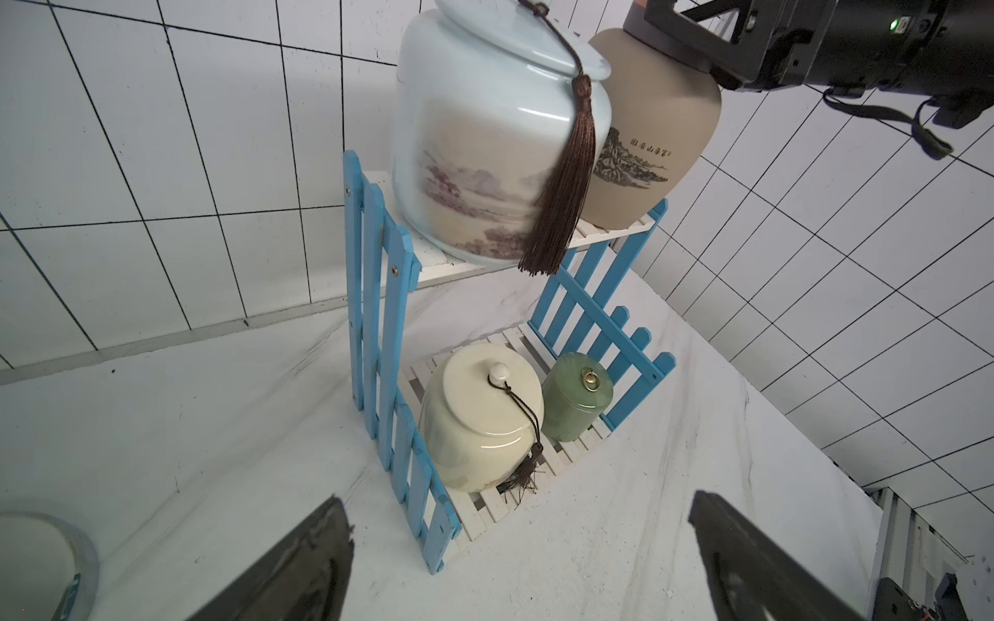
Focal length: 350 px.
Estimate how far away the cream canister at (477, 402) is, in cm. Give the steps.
True span: about 12.6 cm
Opposite edges: (455, 350), (509, 475)
Apparent span = sqrt((509 - 455)^2 + (475 - 350)^2) = 136 px
Distance from the camera = focal length * true span / apparent span = 350 * 12.6 / 136 = 32.4 cm
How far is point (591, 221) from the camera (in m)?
0.316
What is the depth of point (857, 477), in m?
0.658
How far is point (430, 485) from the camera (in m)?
0.260
